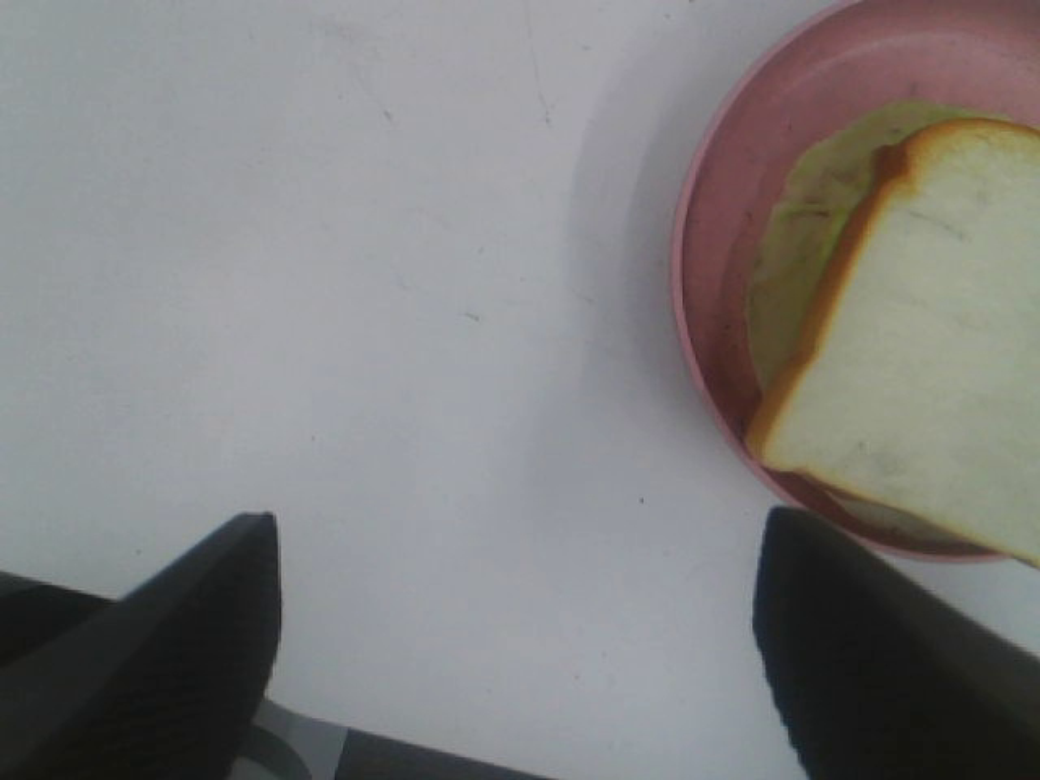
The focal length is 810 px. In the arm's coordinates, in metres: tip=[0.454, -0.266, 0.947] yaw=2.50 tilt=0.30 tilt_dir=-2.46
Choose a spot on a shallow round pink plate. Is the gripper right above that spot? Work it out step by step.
Shallow round pink plate: at (865, 56)
Where the gripper would land: (469, 403)
Offset right in the image ≈ 0.149 m
Offset up in the image ≈ 0.134 m
Image right, in the arm's axes = (cos(yaw), sin(yaw)) = (cos(2.50), sin(2.50)) = (-0.801, 0.598)
Image up, in the arm's axes = (-sin(yaw), cos(yaw)) = (-0.598, -0.801)
Move = offset right × image right + offset up × image up = 0.149 × (-0.801, 0.598) + 0.134 × (-0.598, -0.801) = (-0.199, -0.018) m
Target = tip + move = (0.454, -0.266) + (-0.199, -0.018) = (0.255, -0.284) m
Length of the move = √((-0.199)² + (-0.018)²) = 0.200 m
Lined up (within 0.02 m)? 0.200 ≥ 0.02, so no
